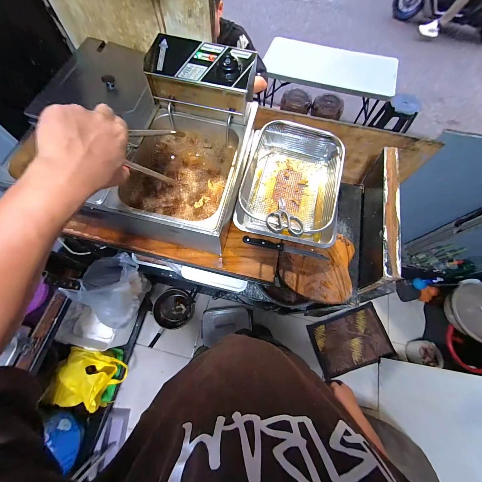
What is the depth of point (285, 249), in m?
0.624
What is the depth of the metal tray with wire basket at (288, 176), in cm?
66.5
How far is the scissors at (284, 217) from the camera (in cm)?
60.5
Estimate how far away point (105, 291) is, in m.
0.791
